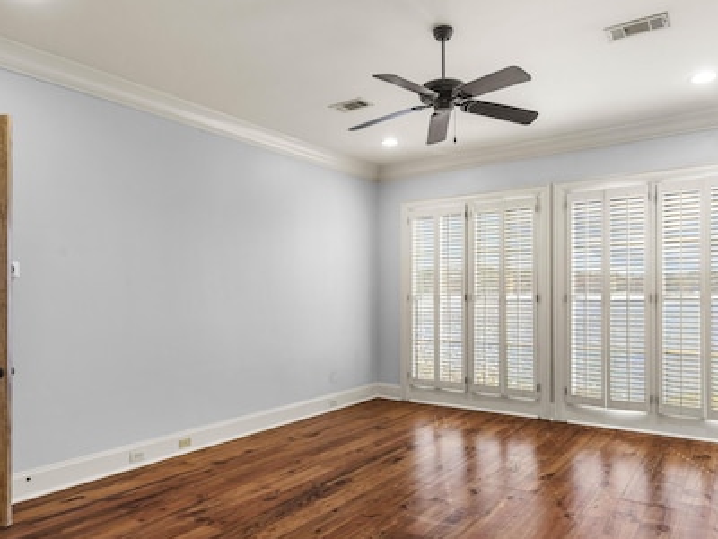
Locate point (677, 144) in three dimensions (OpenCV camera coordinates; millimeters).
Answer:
(2907, -1131, 4846)

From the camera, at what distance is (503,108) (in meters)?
3.27

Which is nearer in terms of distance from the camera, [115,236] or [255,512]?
[255,512]

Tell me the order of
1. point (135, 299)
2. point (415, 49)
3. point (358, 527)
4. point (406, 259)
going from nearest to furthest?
1. point (358, 527)
2. point (415, 49)
3. point (135, 299)
4. point (406, 259)

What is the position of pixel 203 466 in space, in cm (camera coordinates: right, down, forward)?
(-119, 152, 415)

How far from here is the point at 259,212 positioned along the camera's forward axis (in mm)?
5335

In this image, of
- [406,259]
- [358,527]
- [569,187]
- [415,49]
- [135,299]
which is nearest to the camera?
[358,527]

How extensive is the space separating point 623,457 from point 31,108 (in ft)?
16.5

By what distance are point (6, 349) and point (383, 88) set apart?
3.09 meters

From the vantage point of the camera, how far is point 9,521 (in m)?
3.11

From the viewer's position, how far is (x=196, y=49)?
3.63 meters

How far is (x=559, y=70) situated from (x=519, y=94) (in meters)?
0.47

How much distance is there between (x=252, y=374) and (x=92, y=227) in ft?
6.48

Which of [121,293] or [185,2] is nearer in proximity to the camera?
[185,2]

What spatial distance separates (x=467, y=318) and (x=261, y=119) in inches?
119

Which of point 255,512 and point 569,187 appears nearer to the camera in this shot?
point 255,512

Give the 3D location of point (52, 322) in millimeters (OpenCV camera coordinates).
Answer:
(-2077, 367, 3742)

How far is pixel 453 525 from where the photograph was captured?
2.97 meters

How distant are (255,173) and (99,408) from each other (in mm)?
2535

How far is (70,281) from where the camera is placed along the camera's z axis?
12.6 feet

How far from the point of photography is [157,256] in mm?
4397

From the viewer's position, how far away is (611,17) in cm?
313

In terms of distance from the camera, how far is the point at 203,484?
12.3 feet
